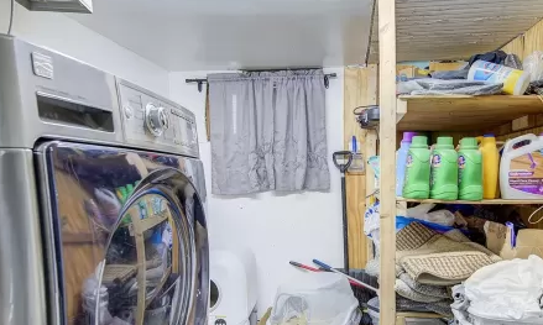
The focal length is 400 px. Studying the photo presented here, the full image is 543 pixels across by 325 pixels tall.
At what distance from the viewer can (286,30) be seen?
90.9 inches

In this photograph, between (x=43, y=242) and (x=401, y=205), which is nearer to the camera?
(x=43, y=242)

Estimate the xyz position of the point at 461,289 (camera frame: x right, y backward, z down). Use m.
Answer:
(0.69, -1.32, 0.46)

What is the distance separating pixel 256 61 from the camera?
2929mm

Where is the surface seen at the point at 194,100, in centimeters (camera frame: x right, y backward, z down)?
(-56, -327, -47)

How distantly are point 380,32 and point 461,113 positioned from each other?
2.04ft

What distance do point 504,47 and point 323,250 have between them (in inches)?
74.8

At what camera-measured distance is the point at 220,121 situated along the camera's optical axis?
3.13 metres

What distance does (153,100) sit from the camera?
939mm

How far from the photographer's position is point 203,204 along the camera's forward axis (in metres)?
1.14

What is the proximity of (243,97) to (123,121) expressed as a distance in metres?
2.34

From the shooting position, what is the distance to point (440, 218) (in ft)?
7.10

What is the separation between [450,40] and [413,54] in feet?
1.21

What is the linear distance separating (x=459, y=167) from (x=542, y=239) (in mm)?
451

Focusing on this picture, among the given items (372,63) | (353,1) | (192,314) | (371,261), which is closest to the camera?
(192,314)

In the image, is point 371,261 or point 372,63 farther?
point 372,63

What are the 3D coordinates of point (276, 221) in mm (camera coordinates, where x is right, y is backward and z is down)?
(57, -3112, 467)

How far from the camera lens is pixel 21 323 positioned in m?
0.57

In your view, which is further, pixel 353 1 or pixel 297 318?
pixel 297 318

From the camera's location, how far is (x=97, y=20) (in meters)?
2.27

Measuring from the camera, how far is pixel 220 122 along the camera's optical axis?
10.3ft

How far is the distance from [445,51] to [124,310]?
8.29 ft

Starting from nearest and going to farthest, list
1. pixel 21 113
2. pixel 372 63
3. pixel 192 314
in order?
pixel 21 113, pixel 192 314, pixel 372 63
